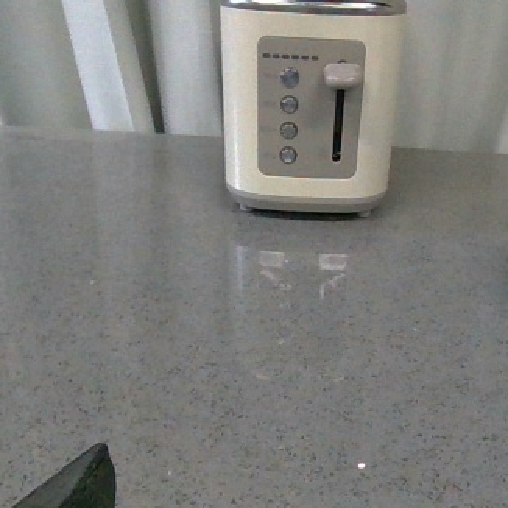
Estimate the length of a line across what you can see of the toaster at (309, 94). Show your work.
Actual span ≈ 14.2 cm
Edges: (223, 91), (394, 98)
Span in pixels = √((394 − 223)² + (98 − 91)²) = 171 px
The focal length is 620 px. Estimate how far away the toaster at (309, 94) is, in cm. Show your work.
Depth = focal length × actual span / span in pixels = 620 × 14.2 / 171 = 51.5 cm
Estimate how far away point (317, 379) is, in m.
0.37
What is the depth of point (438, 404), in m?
0.36
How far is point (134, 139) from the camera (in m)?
0.76
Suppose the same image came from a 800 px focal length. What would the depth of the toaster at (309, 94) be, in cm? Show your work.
Depth = focal length × actual span / span in pixels = 800 × 14.2 / 171 = 66.4 cm
